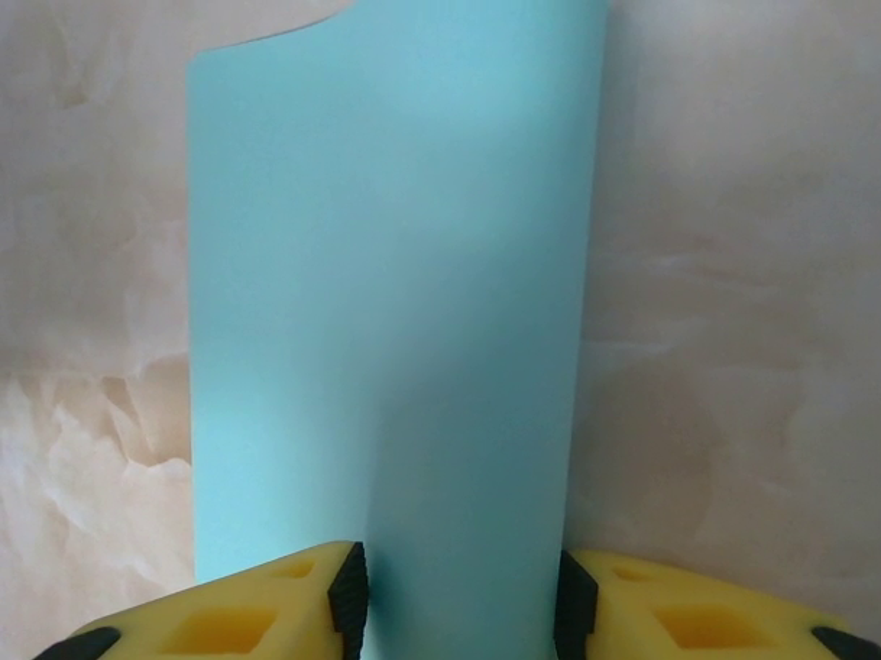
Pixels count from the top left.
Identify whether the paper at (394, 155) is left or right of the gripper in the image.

left

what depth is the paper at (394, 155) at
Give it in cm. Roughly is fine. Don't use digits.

nine centimetres

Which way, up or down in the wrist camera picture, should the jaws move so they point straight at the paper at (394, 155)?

up

